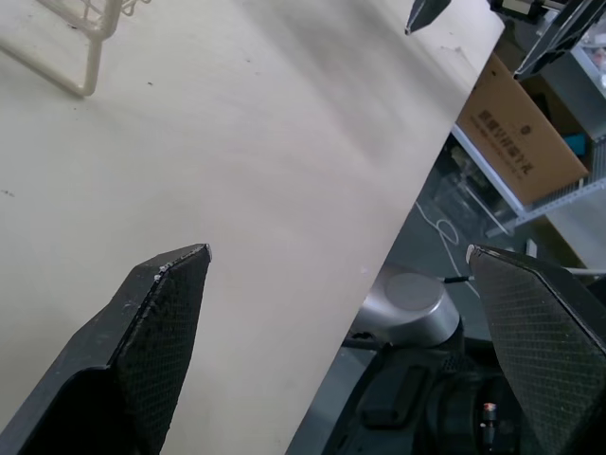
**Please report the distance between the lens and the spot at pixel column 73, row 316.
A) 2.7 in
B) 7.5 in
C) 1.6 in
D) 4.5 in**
D

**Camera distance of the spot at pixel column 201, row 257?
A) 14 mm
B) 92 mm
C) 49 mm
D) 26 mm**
B

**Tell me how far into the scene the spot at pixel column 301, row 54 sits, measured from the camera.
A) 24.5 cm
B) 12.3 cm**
A

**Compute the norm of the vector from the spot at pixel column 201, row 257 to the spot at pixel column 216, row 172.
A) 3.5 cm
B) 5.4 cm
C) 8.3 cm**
C

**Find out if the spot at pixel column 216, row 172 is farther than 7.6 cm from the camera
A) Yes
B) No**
A

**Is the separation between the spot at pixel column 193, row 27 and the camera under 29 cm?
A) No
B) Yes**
B

